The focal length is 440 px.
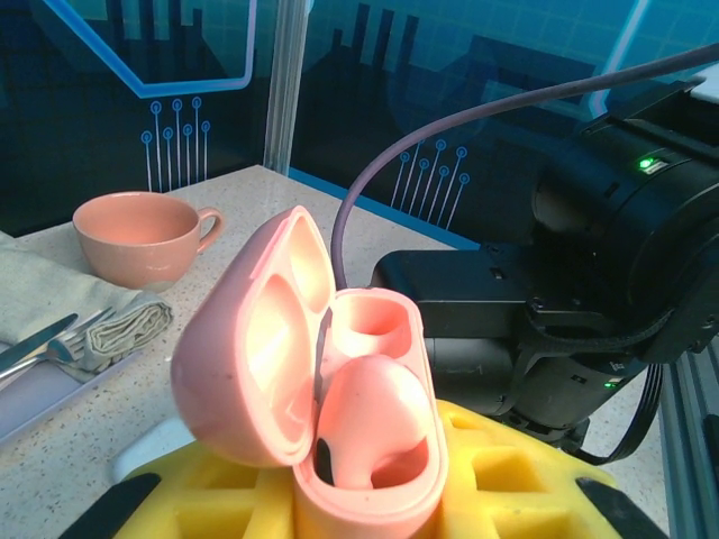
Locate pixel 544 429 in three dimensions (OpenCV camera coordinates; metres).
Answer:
(0.089, 0.077, 0.209)

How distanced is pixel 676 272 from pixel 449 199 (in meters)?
0.62

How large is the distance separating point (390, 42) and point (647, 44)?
354mm

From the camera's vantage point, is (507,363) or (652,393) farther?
(652,393)

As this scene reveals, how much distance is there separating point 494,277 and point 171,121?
60.2 centimetres

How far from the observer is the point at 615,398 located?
0.47 m

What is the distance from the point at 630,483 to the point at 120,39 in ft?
2.34

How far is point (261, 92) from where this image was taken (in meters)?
0.77

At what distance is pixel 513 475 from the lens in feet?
0.21

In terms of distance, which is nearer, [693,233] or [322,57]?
[693,233]

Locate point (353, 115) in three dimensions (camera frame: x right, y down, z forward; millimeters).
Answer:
(-11, -270, 767)

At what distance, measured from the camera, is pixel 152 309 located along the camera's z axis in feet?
1.25

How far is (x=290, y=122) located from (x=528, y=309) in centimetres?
74.1

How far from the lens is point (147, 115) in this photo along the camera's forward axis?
59.3 cm

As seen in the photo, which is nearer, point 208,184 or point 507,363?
point 507,363

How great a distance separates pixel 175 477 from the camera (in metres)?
0.06

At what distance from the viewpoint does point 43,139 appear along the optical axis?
48.9cm

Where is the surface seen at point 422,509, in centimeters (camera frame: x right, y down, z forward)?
(0.8, 2.9, 5.2)

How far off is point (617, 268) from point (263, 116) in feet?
2.48

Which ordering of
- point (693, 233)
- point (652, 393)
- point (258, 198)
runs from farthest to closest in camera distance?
point (258, 198), point (652, 393), point (693, 233)

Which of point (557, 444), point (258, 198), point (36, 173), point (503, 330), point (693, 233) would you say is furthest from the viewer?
point (258, 198)

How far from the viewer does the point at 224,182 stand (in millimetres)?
733

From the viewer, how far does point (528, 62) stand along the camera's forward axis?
0.61 metres
